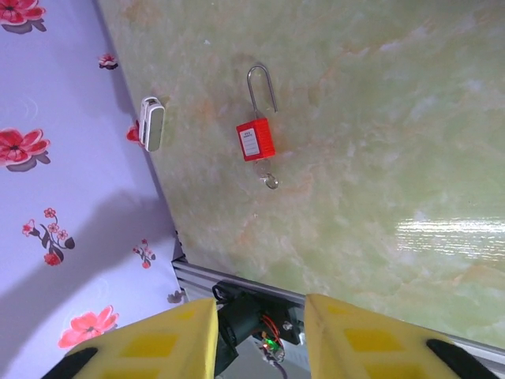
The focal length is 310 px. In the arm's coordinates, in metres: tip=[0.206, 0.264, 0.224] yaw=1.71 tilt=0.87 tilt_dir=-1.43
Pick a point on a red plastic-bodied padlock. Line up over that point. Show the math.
Red plastic-bodied padlock: at (255, 136)
Going straight down, the gripper lands at: (485, 155)
Offset right in the image ≈ -0.217 m
Offset up in the image ≈ -0.020 m, after correcting for the viewing angle (in raw pixels, the point is above the landing spot)
Image right, in the arm's axes = (cos(yaw), sin(yaw)) = (cos(1.71), sin(1.71)) = (-0.139, 0.990)
Image up, in the arm's axes = (-sin(yaw), cos(yaw)) = (-0.990, -0.139)
Move = offset right × image right + offset up × image up = -0.217 × (-0.139, 0.990) + (-0.020) × (-0.990, -0.139) = (0.050, -0.212) m
Target = tip + move = (0.206, 0.264) + (0.050, -0.212) = (0.256, 0.052) m
Length of the move = √(0.050² + (-0.212)²) = 0.218 m
Lined up before the move (within 0.02 m)? 0.218 ≥ 0.02, so no
